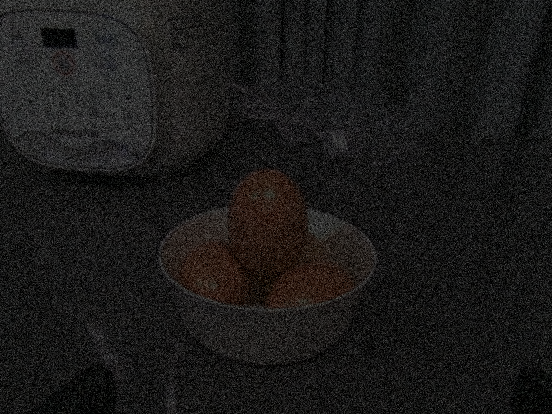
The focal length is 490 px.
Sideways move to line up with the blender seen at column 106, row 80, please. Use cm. Estimate: 14.0 centimeters to the left.
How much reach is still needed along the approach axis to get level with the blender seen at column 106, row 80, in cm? It's 34.9 centimeters.
